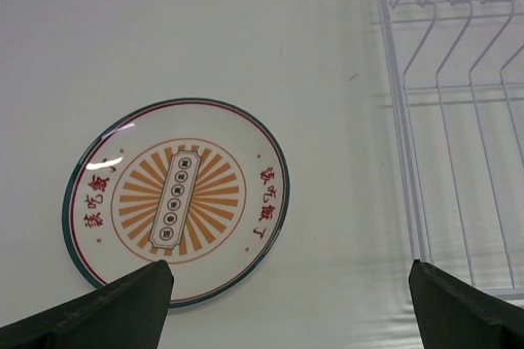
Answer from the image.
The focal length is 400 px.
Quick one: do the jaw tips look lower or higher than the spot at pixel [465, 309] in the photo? Higher.
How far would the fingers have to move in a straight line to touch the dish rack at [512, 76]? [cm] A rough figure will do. About 37 cm.
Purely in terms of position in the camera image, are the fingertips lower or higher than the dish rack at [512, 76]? Lower.
